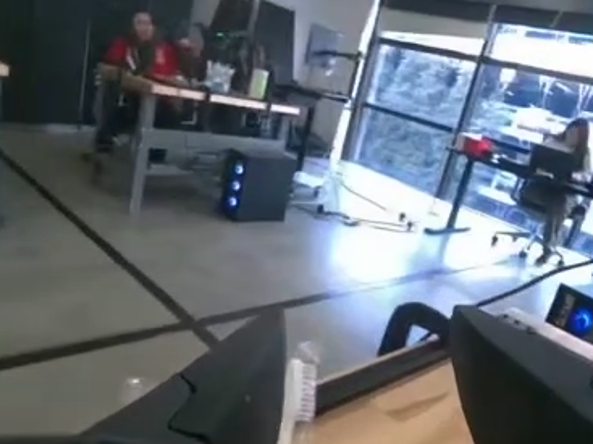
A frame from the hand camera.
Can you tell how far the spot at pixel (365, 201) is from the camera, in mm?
About 4994 mm.
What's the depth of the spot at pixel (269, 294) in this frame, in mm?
About 2800 mm.
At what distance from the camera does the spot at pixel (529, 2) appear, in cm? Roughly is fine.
About 440 cm.
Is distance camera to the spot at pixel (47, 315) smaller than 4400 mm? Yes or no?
Yes.
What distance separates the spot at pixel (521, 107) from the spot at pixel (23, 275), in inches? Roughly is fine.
About 157 in.
